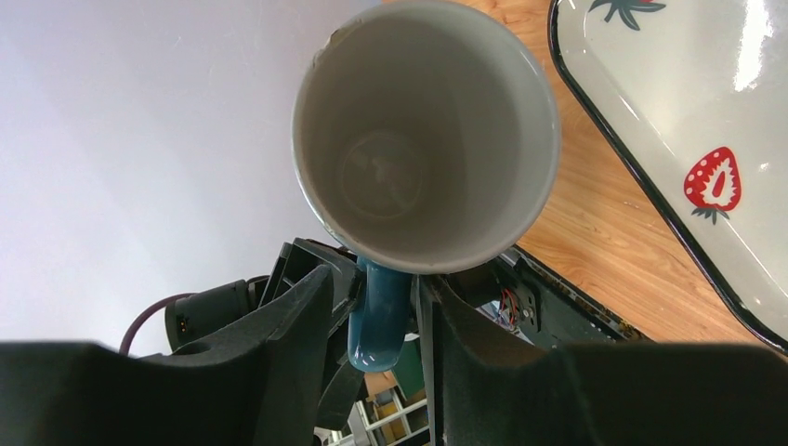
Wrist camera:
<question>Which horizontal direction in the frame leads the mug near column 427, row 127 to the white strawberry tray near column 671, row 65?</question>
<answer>right</answer>
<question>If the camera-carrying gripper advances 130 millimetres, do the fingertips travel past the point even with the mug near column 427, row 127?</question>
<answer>yes</answer>
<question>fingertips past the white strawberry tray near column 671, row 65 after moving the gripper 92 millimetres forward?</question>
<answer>no</answer>
